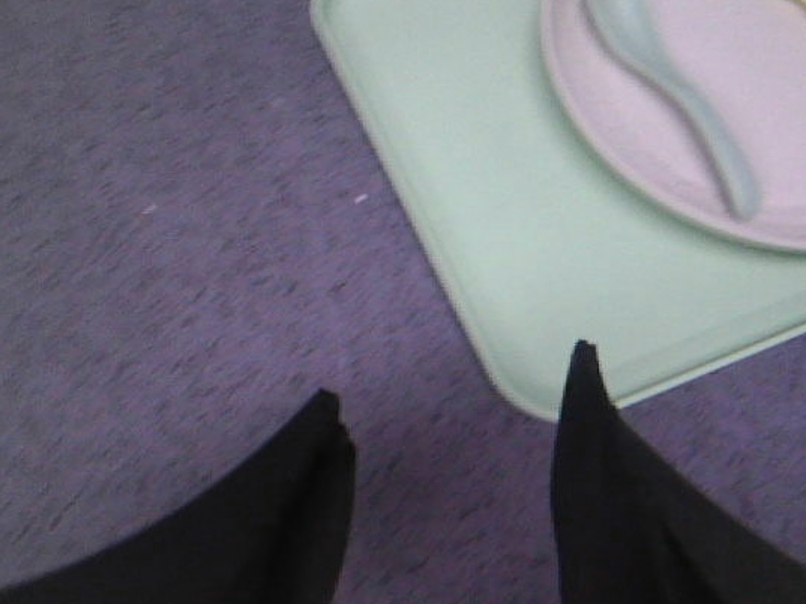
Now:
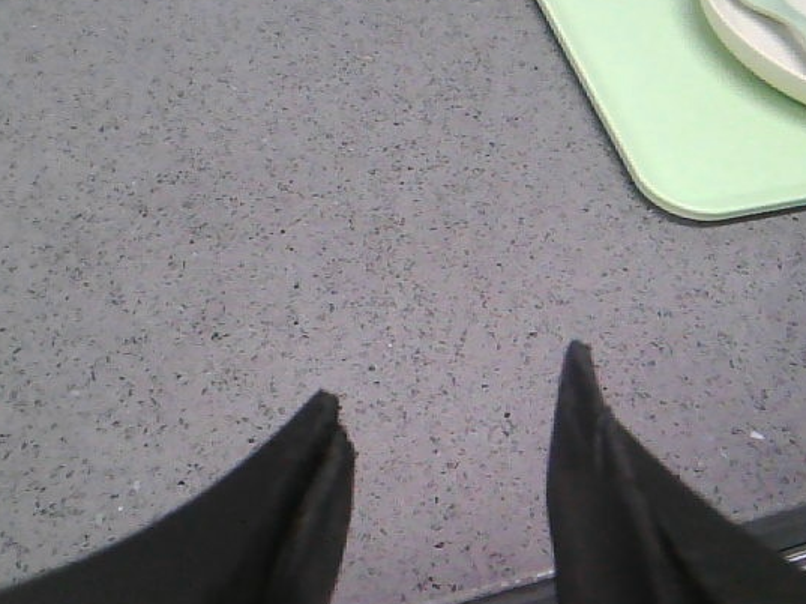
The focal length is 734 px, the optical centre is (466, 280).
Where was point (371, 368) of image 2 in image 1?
out of view
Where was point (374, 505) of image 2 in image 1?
out of view
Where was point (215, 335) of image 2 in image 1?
out of view
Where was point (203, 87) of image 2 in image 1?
out of view
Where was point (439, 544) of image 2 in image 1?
out of view
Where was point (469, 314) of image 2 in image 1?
out of view
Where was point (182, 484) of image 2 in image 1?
out of view
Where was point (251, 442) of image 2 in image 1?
out of view
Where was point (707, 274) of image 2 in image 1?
hidden
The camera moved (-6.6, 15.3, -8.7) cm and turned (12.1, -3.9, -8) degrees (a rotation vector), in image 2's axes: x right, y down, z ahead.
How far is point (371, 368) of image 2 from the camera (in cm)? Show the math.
Same point in image 1: out of view, so can't triangulate
Depth by eye ≈ 30.8 cm
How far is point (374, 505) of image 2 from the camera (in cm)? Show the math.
Same point in image 1: out of view, so can't triangulate
Depth by eye ≈ 27.5 cm
